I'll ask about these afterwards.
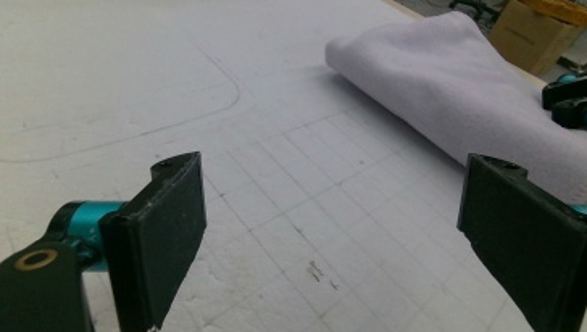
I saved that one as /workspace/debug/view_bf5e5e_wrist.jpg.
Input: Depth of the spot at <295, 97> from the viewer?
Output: ~24.7 centimeters
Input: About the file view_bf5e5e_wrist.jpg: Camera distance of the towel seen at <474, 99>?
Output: ~21.3 centimeters
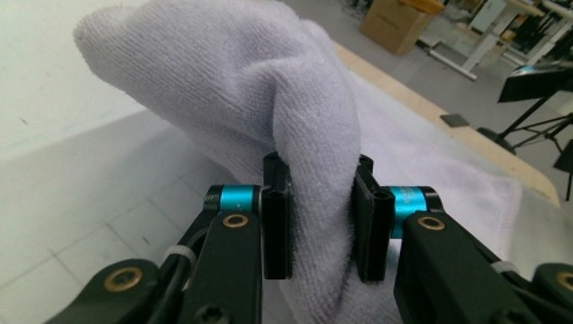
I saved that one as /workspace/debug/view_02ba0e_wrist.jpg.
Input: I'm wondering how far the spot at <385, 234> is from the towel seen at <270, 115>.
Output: ~4.8 centimeters
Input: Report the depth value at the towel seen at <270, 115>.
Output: ~9.1 centimeters
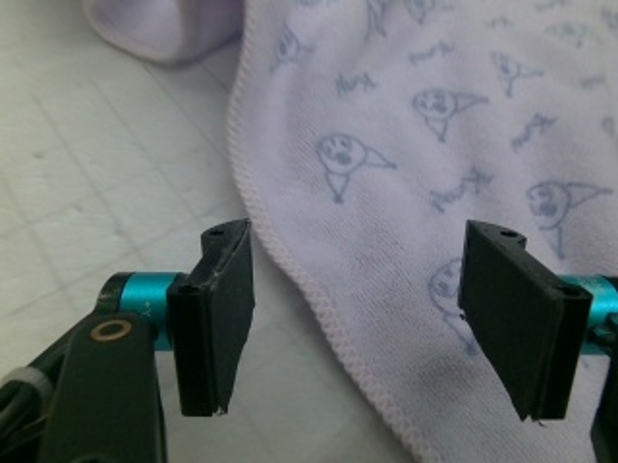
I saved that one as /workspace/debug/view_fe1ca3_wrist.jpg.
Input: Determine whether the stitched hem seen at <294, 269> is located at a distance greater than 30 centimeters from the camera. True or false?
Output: false
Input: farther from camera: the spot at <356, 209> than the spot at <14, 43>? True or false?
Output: false
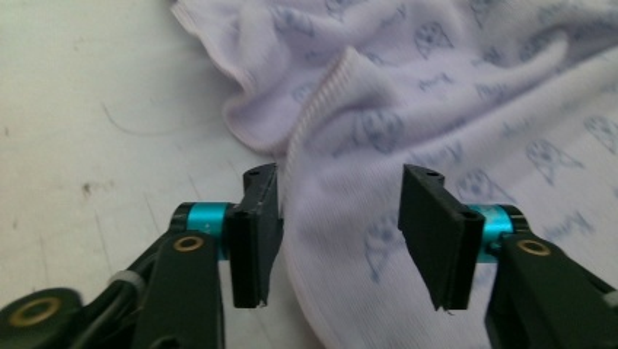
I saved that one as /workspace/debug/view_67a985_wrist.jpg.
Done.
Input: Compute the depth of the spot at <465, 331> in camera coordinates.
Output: ~11.4 centimeters
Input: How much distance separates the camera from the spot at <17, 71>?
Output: ~17.4 centimeters
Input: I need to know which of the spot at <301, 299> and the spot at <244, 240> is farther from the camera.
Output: the spot at <301, 299>
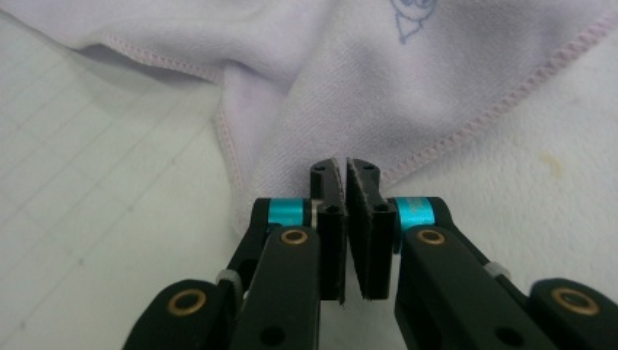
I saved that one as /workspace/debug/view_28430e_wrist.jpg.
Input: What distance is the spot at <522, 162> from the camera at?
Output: ~11.5 centimeters
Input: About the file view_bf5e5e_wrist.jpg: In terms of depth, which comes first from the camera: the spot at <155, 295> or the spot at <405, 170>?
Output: the spot at <155, 295>
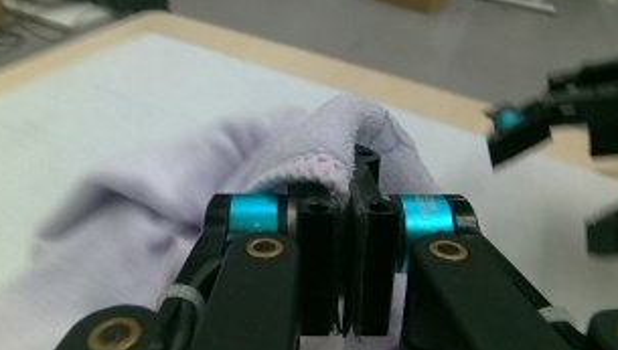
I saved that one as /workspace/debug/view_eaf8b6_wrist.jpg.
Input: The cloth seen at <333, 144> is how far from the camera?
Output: ~10.2 centimeters
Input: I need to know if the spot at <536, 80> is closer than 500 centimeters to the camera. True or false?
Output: true
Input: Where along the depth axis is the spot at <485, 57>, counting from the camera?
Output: ~216.1 centimeters
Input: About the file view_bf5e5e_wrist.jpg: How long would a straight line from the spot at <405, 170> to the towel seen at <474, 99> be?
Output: ~6.1 centimeters
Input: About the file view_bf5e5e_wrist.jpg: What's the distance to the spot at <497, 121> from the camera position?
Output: ~20.3 centimeters
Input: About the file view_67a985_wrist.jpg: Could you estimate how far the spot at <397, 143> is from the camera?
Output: ~13.7 centimeters
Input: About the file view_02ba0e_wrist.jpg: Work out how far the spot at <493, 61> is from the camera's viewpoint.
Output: ~365.1 centimeters
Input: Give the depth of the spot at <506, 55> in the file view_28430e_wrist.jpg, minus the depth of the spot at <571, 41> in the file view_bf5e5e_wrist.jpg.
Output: -218.8 centimeters
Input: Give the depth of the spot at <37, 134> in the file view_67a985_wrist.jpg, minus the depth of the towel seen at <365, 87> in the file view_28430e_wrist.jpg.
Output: 2.2 centimeters
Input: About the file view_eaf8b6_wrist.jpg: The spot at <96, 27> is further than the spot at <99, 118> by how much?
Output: ~152.4 centimeters
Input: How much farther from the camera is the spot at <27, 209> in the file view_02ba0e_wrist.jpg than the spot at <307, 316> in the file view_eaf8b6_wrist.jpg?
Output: 2.8 centimeters
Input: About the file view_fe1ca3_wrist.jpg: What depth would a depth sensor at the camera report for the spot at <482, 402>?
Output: ~10.8 centimeters
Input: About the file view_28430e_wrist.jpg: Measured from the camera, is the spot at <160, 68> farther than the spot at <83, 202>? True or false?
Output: true
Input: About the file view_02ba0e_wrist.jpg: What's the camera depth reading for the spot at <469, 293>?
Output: ~4.9 centimeters
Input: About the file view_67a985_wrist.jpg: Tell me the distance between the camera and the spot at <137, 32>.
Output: ~20.8 centimeters
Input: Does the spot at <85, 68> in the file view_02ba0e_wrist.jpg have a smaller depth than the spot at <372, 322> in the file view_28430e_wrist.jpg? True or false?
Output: false
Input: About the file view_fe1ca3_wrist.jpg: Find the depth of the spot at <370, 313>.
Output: ~11.7 centimeters
